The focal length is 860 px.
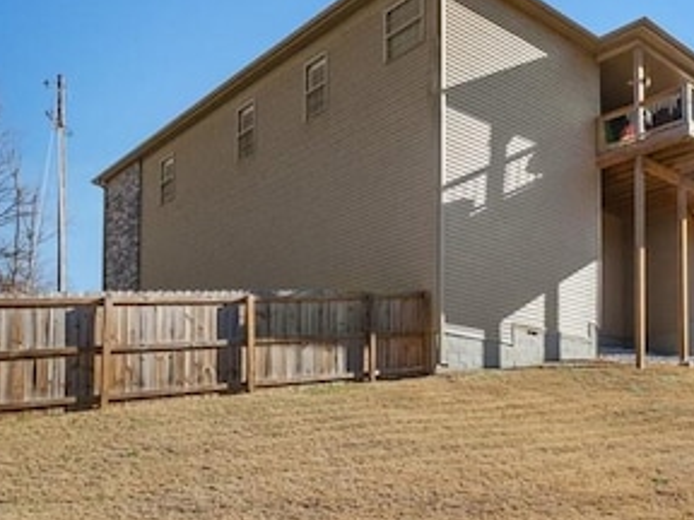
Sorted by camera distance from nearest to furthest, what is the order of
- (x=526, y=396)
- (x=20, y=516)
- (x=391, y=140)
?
(x=20, y=516), (x=526, y=396), (x=391, y=140)

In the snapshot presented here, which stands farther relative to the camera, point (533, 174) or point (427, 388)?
point (533, 174)

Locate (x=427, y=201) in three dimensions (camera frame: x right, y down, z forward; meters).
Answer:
(1.42, -1.04, 14.83)

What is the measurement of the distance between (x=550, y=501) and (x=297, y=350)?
6.72 meters

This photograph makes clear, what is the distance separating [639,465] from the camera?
8603 mm

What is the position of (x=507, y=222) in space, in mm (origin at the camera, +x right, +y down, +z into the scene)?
(2980, -691, 15647)

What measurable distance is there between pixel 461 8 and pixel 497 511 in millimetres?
10319

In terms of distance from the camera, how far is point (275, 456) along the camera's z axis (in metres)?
9.03

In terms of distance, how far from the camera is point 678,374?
1523 centimetres

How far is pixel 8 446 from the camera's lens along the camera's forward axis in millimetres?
9573

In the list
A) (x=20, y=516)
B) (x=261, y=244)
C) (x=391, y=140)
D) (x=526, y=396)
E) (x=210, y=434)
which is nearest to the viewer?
(x=20, y=516)

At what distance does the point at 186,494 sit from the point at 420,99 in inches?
363

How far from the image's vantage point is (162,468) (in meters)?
8.61

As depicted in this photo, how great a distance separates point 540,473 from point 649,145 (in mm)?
9569

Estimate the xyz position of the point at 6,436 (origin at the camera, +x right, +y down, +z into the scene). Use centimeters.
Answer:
(-359, 184, 1005)

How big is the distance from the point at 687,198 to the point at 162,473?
48.4ft

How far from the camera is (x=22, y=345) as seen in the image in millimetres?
11289

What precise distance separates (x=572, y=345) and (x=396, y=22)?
279 inches

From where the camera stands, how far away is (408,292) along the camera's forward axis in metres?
14.9

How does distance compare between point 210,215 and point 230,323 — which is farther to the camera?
point 210,215

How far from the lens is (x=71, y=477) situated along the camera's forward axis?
8295mm

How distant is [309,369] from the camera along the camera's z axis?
13.7 m

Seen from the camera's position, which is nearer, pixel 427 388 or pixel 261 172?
pixel 427 388
